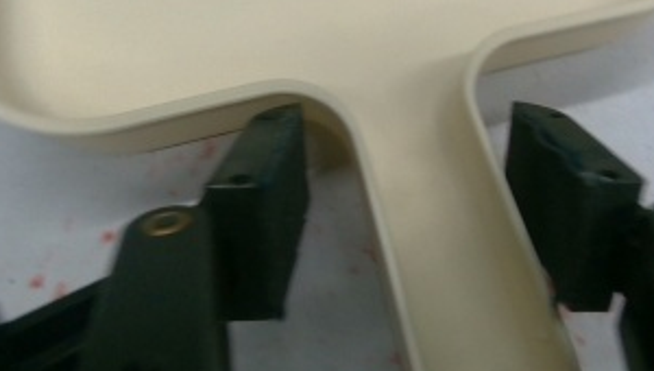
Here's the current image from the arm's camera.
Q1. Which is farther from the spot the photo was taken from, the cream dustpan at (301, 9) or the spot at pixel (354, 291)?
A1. It would be the cream dustpan at (301, 9).

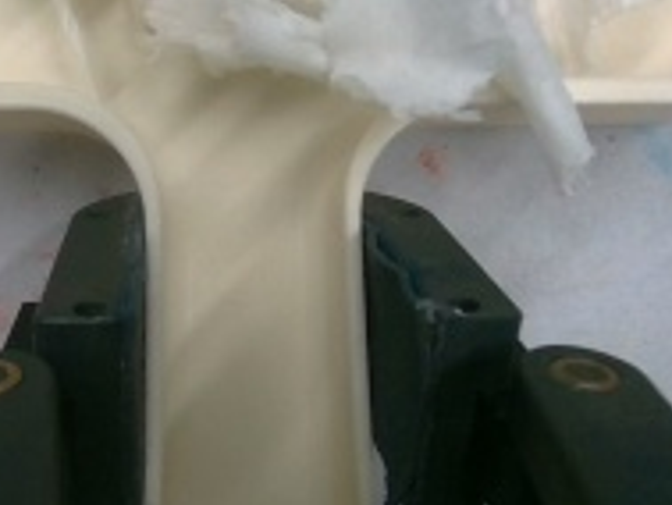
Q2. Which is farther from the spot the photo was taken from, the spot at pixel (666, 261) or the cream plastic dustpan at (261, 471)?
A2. It would be the spot at pixel (666, 261).

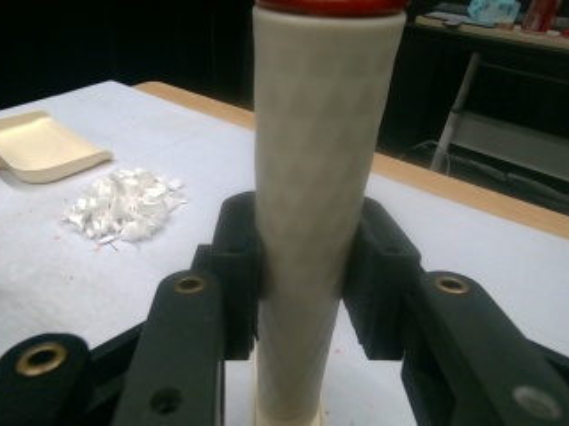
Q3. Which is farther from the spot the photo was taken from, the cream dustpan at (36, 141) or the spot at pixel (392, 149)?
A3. It would be the spot at pixel (392, 149).

